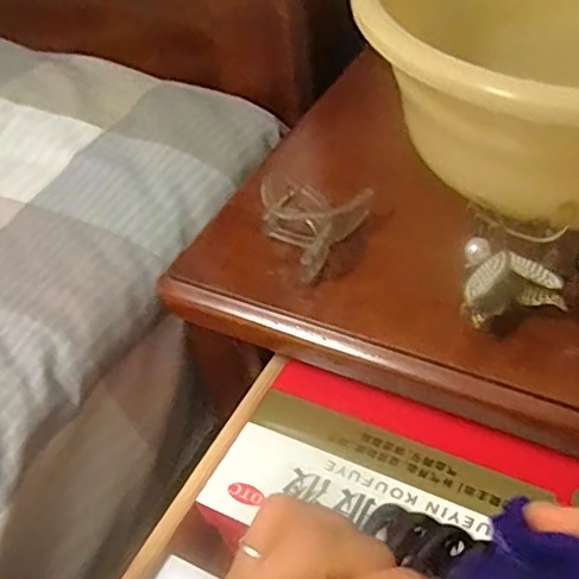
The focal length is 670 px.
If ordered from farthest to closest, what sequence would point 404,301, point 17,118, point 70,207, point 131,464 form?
1. point 17,118
2. point 70,207
3. point 131,464
4. point 404,301

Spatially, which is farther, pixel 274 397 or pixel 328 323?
pixel 274 397

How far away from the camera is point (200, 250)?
45.4cm

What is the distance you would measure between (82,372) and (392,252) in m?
0.222

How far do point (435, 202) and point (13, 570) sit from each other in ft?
1.252

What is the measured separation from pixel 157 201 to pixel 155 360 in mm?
129

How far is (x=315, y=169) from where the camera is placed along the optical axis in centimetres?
51.5

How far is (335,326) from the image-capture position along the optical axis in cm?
39.9

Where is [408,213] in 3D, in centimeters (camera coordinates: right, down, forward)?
(8.1, -5.0, 46.7)

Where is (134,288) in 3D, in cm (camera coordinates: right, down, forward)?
(-11.2, 0.1, 49.9)

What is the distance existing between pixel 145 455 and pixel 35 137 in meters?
0.299

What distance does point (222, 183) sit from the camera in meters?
0.570

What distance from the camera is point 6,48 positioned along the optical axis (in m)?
0.765

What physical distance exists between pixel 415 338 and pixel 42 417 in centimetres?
24.3

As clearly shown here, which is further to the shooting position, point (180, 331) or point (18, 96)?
point (18, 96)

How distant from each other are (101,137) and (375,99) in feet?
0.769

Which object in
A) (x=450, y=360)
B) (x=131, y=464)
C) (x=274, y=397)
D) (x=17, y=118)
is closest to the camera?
(x=450, y=360)

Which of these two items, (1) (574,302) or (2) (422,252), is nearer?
(1) (574,302)

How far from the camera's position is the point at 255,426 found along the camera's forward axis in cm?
43.1

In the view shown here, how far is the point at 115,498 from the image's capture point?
48.9cm

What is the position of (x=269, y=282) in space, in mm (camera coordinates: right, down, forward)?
(-12, -3, 428)

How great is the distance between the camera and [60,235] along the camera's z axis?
0.528 metres

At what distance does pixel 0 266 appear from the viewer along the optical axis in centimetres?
50.8
